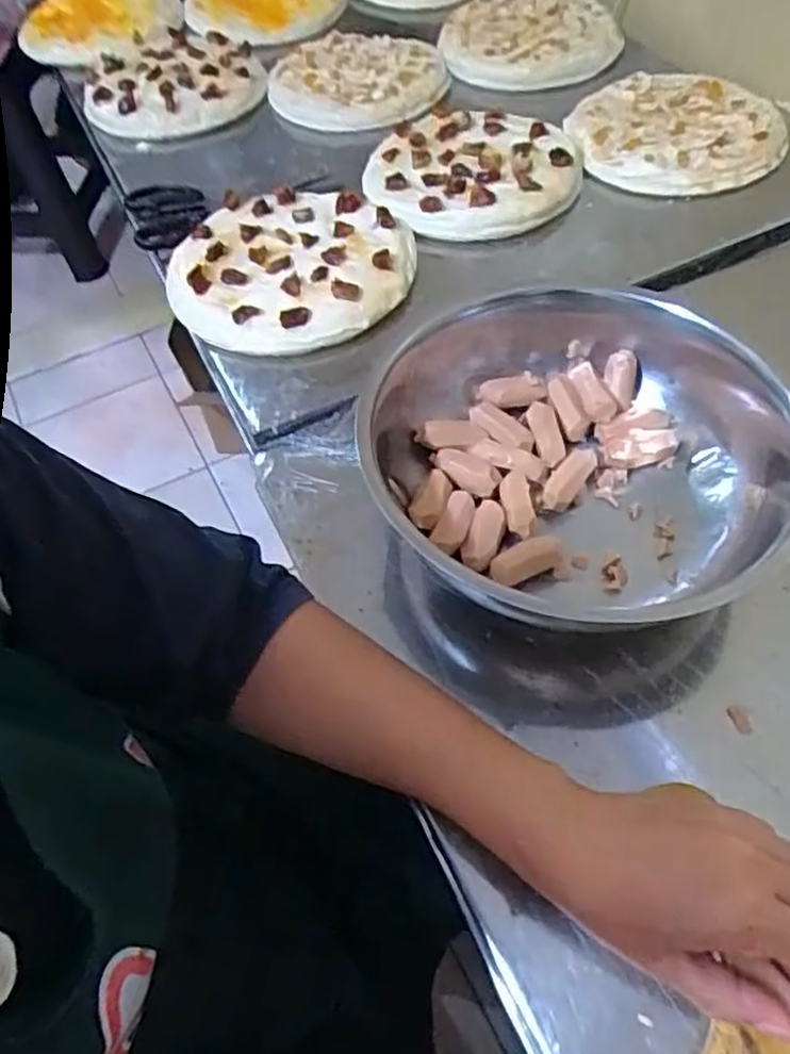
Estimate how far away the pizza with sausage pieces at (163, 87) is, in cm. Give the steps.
Endpoints: (86, 119), (257, 58)
True span ≈ 20.5 cm
Span in the image = √((257 − 86)² + (119 − 58)²) = 182 px
Focal length ≈ 740 px
Depth = focal length × true span / span in the image = 740 × 20.5 / 182 = 83.4 cm
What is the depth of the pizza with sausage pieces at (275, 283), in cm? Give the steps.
Endpoints: (169, 305), (413, 236)
True span ≈ 21.3 cm
Span in the image = √((413 − 169)² + (305 − 236)²) = 254 px
Depth = focal length × true span / span in the image = 740 × 21.3 / 254 = 62.1 cm
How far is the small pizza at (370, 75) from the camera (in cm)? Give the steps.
Endpoints: (267, 82), (450, 82)
True span ≈ 20.7 cm
Span in the image = 450 − 267 = 183 px
Depth = focal length × true span / span in the image = 740 × 20.7 / 183 = 83.7 cm
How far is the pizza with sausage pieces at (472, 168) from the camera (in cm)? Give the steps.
Endpoints: (362, 175), (583, 175)
True span ≈ 20.5 cm
Span in the image = 583 − 362 = 221 px
Depth = focal length × true span / span in the image = 740 × 20.5 / 221 = 68.6 cm
